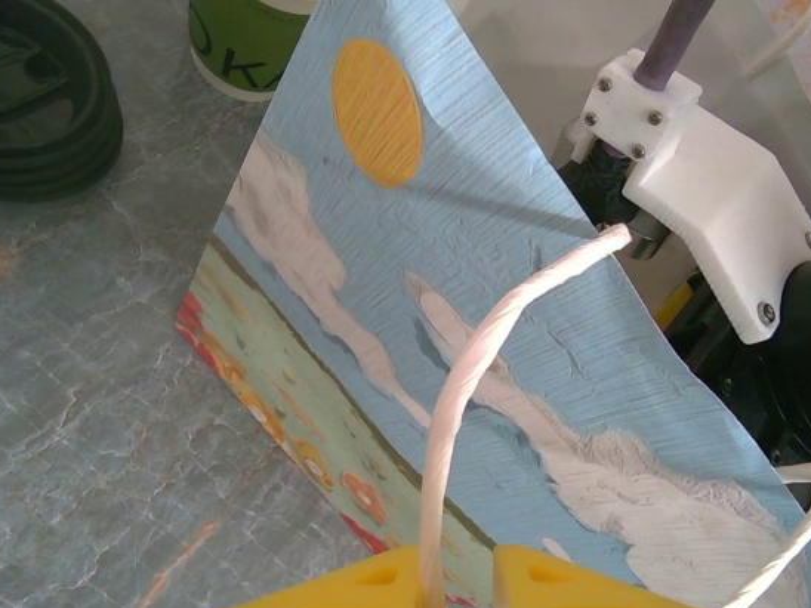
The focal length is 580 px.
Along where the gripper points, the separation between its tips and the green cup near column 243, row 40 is 290 mm.
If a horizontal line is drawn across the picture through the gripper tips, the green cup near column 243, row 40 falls above it.
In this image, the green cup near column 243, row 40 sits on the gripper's left.
